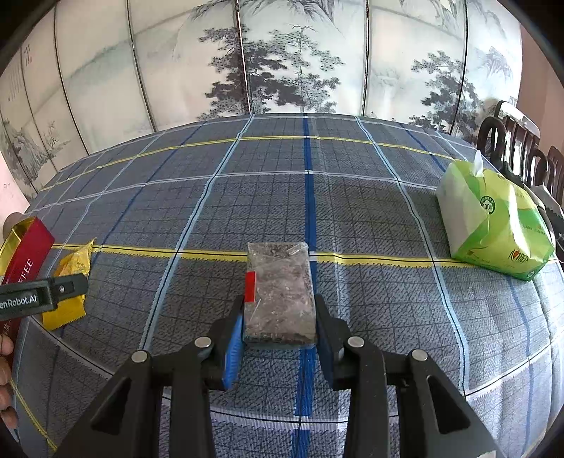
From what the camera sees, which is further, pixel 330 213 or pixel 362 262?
pixel 330 213

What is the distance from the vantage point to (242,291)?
0.136 meters

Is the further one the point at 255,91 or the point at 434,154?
the point at 255,91

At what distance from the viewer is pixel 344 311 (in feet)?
0.402

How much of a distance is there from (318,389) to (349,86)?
3.161 feet

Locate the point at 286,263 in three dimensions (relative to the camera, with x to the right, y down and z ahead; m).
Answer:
(0.005, 0.010, 0.116)

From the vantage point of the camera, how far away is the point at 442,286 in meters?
0.124

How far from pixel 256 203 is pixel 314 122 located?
241 mm

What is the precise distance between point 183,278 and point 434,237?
0.209 m

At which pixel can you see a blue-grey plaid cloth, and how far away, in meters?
[370,218], 0.172 meters

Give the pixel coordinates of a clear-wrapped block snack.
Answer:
[280, 299]

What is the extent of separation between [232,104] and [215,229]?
79.3 cm

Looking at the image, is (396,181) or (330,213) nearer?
(330,213)

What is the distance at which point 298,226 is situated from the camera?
170 mm

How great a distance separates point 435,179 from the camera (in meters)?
0.215

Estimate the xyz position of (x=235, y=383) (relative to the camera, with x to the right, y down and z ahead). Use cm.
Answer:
(-2.3, 7.6, 9.8)

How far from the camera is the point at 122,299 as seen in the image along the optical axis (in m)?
0.133

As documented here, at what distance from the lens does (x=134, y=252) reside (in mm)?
164

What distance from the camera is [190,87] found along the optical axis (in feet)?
2.189
